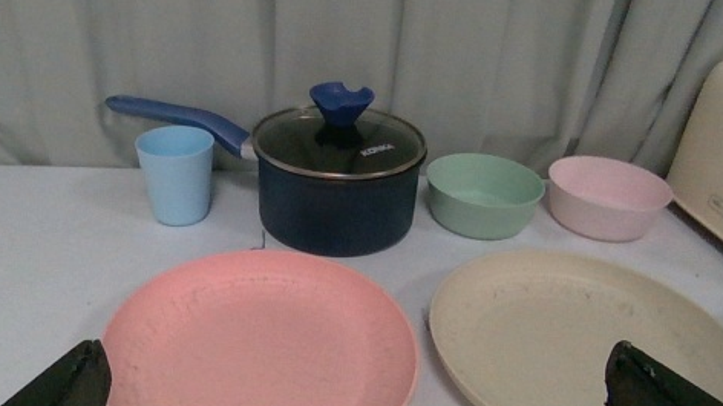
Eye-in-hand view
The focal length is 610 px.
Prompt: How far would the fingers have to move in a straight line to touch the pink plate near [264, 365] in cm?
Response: 36.3 cm

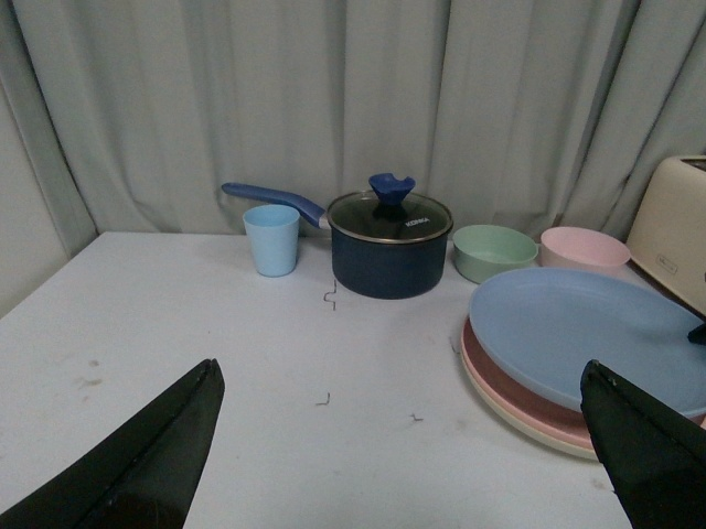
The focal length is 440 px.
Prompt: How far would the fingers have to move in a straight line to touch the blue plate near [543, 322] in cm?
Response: 43.9 cm

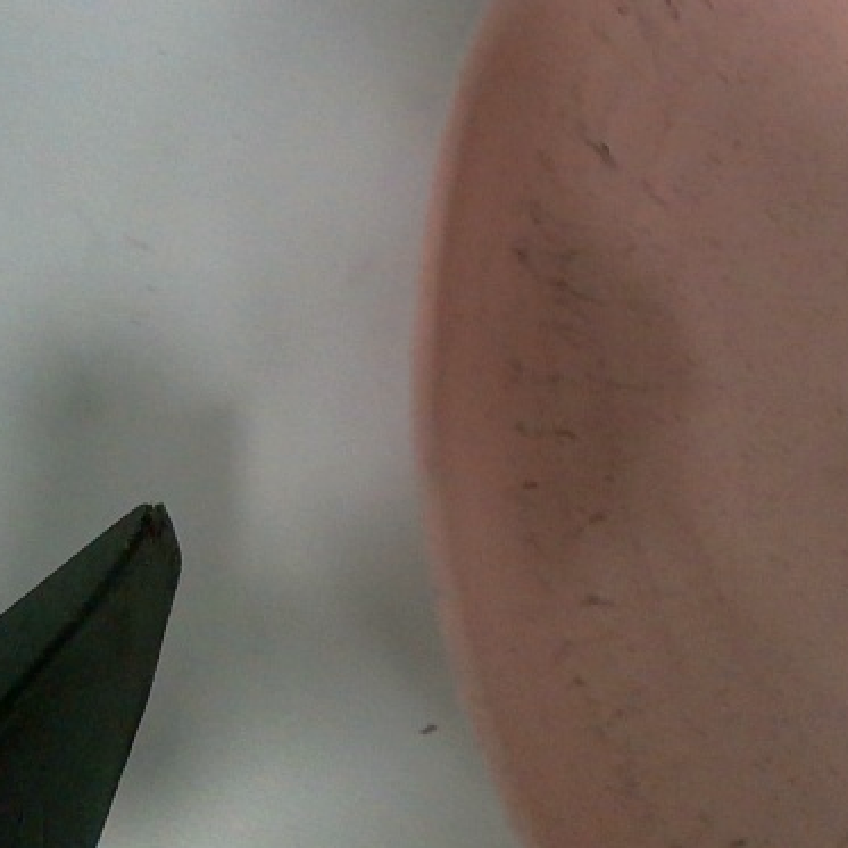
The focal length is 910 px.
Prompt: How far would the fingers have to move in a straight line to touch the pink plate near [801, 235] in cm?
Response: 6.4 cm

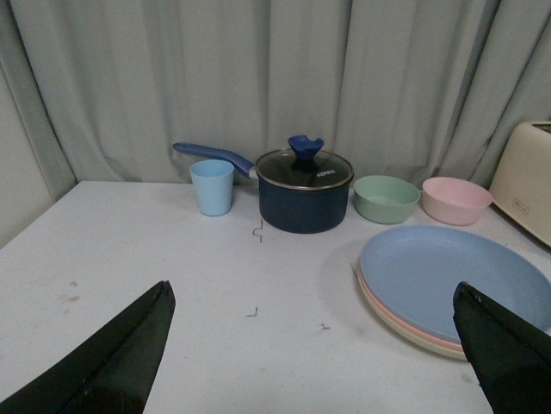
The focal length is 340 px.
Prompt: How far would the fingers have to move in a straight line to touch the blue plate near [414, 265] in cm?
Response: 44.8 cm

